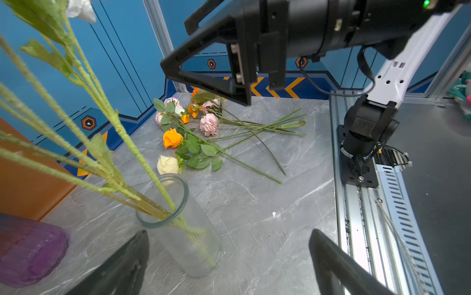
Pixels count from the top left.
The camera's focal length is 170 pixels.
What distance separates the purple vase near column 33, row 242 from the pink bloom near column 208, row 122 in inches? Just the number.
18.5
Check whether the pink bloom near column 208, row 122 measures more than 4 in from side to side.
nope
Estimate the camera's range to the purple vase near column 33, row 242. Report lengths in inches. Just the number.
13.1
